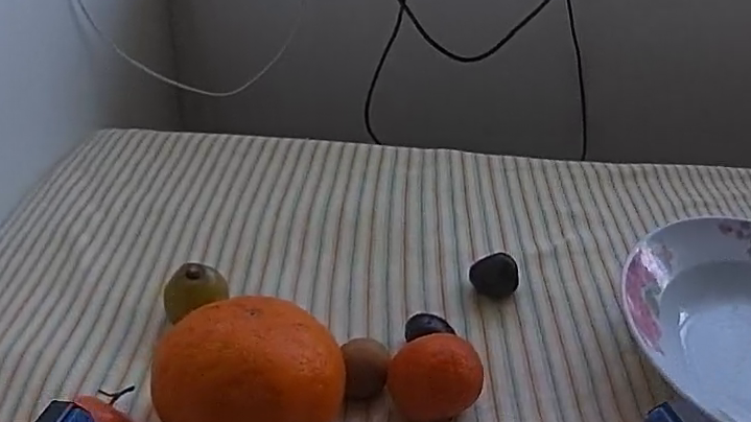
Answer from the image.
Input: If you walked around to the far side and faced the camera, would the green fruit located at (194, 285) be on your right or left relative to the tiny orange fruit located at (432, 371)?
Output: right
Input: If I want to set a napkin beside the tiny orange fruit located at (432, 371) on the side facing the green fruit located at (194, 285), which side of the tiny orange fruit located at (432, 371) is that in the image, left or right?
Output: left
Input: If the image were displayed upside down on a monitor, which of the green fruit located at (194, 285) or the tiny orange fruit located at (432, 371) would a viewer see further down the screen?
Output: the green fruit
